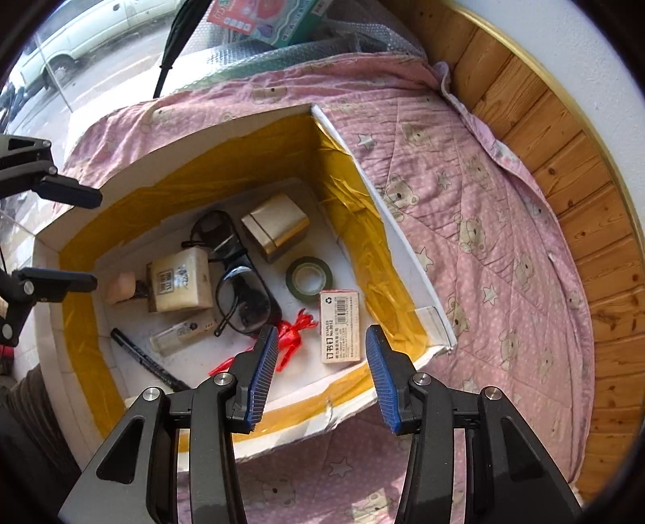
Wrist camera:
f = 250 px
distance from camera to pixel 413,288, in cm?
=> 16.6 cm
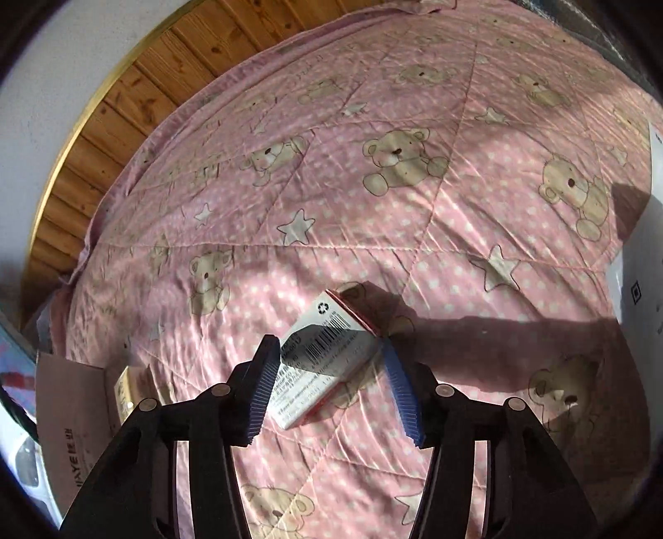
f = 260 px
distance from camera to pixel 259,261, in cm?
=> 17.7 cm
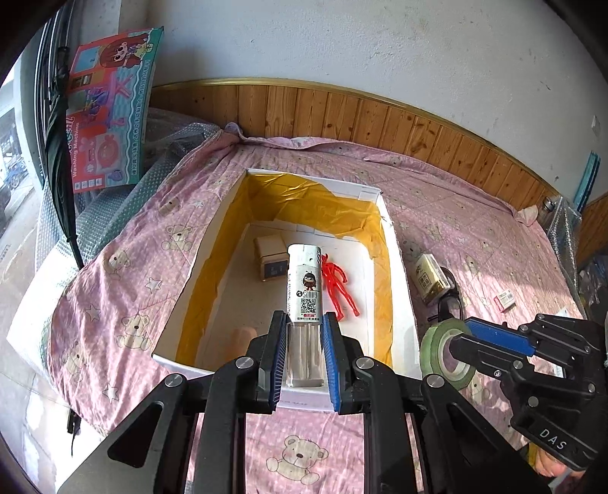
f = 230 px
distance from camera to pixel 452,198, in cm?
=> 62.7 cm
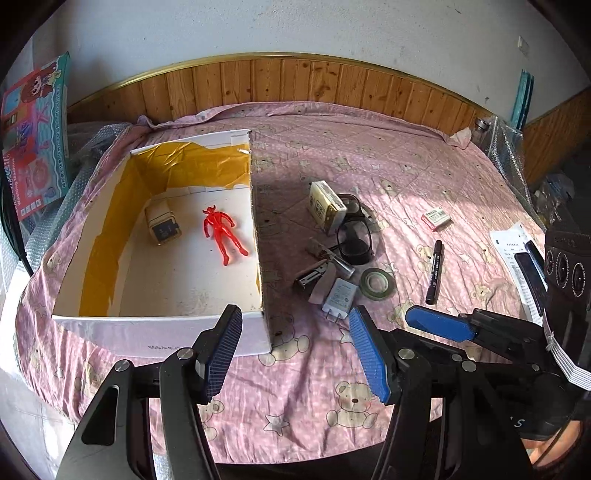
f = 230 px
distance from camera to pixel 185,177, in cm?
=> 35.6 cm
